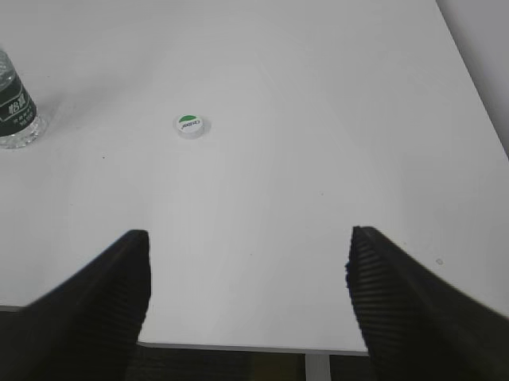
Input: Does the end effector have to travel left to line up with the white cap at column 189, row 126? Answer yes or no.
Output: Yes.
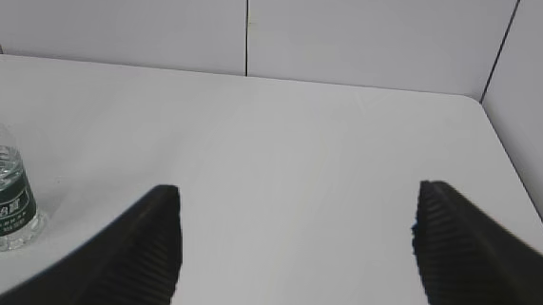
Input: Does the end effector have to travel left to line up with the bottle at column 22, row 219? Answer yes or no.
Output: Yes.
